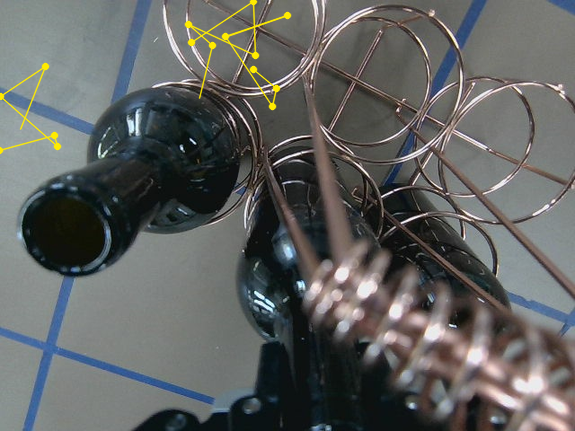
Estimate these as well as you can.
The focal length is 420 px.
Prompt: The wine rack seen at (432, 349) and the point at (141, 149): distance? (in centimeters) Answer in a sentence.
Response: The distance separating the wine rack seen at (432, 349) and the point at (141, 149) is roughly 12.4 cm.

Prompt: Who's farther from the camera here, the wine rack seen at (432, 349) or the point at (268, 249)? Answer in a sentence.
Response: In this photo, of the wine rack seen at (432, 349) and the point at (268, 249), the more distant one is the point at (268, 249).

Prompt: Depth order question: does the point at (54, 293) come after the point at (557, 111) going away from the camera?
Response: Yes.

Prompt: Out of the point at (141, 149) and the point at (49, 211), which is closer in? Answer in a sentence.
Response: Looking at the point at (141, 149) and the point at (49, 211), the camera sits closer to the point at (49, 211).

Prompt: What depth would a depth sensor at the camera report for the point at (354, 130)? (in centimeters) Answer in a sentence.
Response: From where the picture was taken, the point at (354, 130) is about 35.2 cm away.

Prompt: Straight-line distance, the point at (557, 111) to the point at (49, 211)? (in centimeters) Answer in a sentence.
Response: The distance of the point at (557, 111) from the point at (49, 211) is about 38.0 cm.

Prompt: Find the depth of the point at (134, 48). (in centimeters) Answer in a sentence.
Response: The camera sees the point at (134, 48) at a depth of 33.0 cm.

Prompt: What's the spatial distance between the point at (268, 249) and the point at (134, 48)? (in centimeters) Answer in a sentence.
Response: Going straight from the point at (268, 249) to the point at (134, 48) covers 25.1 cm.

